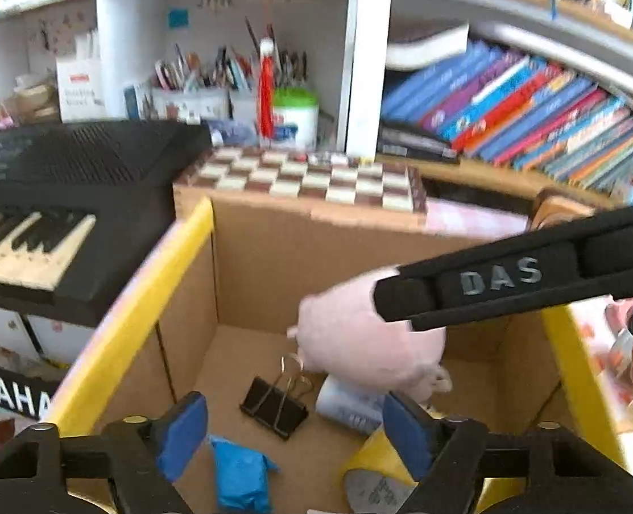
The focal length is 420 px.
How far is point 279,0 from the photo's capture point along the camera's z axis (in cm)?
71.0

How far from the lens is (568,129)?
1.919 feet

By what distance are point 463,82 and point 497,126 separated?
0.087 m

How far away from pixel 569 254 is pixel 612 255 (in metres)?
0.011

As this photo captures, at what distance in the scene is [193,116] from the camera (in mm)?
703

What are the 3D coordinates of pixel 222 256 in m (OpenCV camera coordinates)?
(-0.069, -0.001, 0.308)

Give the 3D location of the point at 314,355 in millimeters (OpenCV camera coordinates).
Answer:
(-1, 61, 260)

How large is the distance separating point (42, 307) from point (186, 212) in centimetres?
19.9

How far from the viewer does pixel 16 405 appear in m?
0.696

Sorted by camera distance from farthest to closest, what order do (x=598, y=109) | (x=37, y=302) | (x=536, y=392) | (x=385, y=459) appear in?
(x=598, y=109), (x=37, y=302), (x=536, y=392), (x=385, y=459)

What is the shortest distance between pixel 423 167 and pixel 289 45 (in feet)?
1.209

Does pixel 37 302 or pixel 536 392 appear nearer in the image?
pixel 536 392

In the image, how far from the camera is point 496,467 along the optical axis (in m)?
0.079

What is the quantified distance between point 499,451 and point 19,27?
114.7cm

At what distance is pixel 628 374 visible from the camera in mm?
310

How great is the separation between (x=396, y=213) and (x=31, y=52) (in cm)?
96.3

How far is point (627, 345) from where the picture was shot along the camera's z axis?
31.5 centimetres

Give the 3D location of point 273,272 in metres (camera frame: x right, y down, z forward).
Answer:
(-0.032, 0.011, 0.310)

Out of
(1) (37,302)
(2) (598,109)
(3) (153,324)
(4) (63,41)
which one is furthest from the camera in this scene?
(4) (63,41)

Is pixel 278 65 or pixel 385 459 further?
pixel 278 65

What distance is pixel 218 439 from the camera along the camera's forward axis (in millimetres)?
248

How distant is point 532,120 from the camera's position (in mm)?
589

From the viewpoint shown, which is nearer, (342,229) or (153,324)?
(153,324)
